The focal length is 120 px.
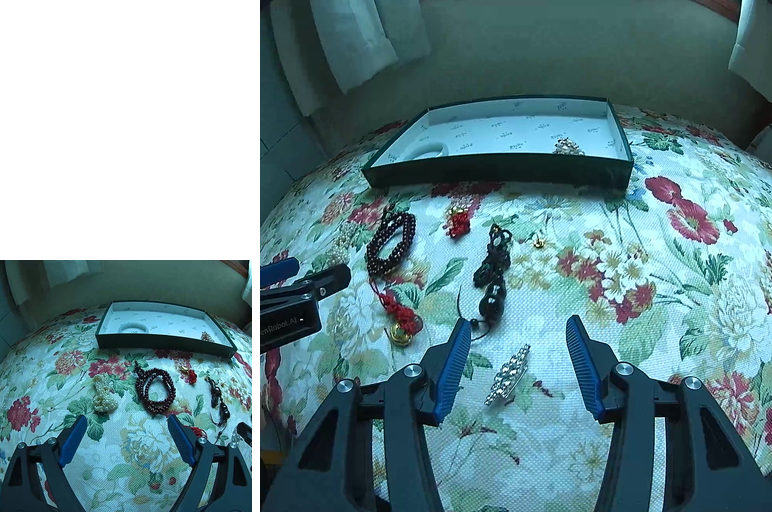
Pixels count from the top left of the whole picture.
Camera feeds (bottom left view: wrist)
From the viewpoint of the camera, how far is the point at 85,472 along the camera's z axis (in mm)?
118

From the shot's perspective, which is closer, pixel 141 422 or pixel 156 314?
pixel 141 422

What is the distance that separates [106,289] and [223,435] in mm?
637

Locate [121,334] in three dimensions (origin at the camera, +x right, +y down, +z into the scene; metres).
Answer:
(-0.009, -0.092, 0.199)

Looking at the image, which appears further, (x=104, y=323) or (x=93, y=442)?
(x=104, y=323)

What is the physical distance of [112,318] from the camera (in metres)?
0.30

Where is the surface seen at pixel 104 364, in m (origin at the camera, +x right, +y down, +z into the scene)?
(-0.040, -0.040, 0.211)

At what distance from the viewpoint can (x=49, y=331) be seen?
31.1 centimetres

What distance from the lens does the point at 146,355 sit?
0.22 metres

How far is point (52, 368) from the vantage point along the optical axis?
21.5 centimetres

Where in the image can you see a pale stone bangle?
(133, 328)

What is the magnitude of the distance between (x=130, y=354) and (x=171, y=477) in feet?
0.70

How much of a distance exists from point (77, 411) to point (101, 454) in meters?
0.07

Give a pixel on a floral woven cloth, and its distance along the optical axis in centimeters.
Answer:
(143, 456), 12.9 centimeters

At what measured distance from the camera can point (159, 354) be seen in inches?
8.56

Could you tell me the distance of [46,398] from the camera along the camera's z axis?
17.8 cm

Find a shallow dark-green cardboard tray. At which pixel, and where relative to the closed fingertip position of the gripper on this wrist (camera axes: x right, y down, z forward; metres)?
[164, 342], offset (0.072, -0.116, 0.078)

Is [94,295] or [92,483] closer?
[92,483]

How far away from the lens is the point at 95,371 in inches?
7.98

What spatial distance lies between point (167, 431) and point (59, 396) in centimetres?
17.5
